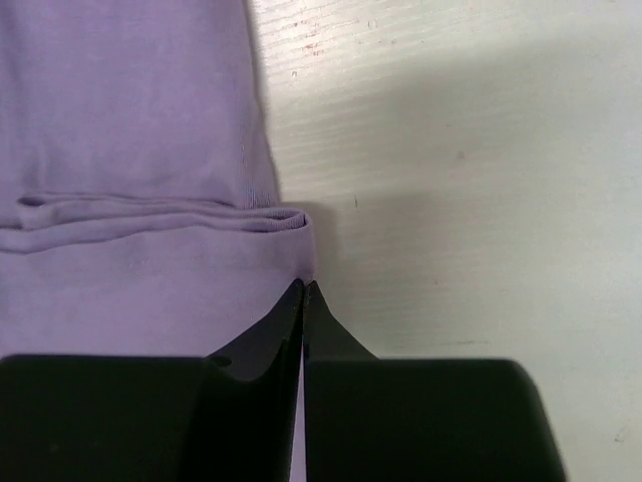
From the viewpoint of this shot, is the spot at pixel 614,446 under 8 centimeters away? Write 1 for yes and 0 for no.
0

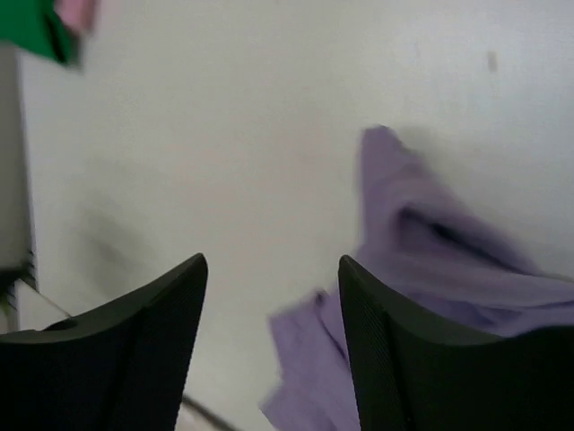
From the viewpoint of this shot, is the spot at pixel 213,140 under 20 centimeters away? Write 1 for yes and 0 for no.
0

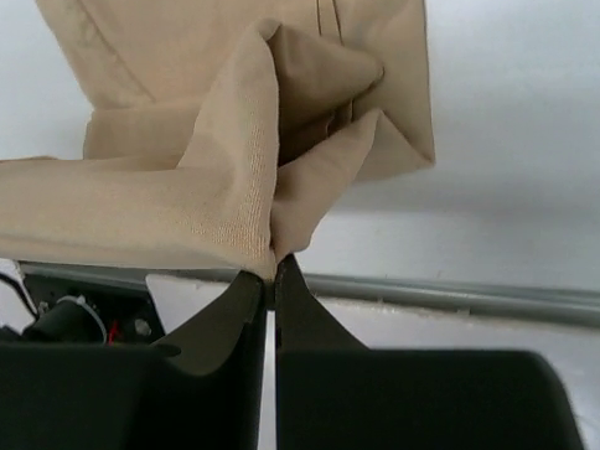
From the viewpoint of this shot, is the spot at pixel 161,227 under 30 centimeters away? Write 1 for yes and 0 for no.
1

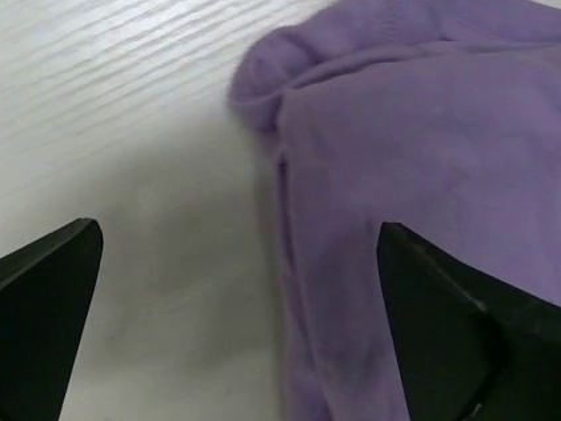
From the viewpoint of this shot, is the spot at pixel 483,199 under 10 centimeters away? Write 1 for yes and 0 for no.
0

